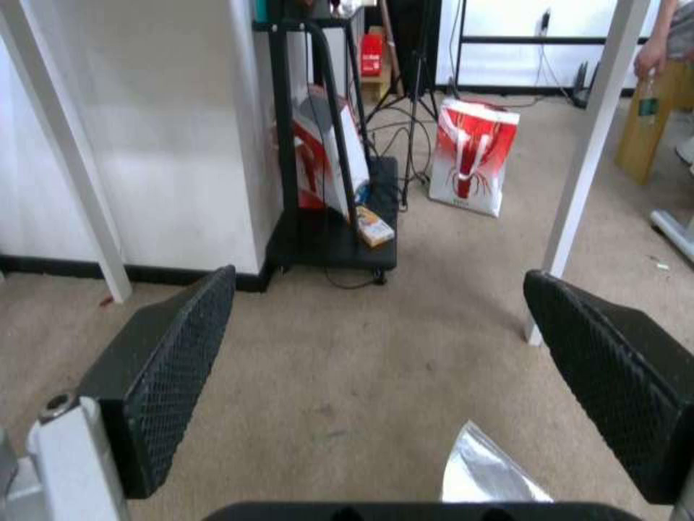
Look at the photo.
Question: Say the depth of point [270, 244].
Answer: I'd say 1.122 m.

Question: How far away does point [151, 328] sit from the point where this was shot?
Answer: Its depth is about 0.079 m.

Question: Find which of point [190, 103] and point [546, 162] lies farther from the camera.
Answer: Point [546, 162].

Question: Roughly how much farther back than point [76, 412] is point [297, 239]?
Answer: 1.058 m more distance.

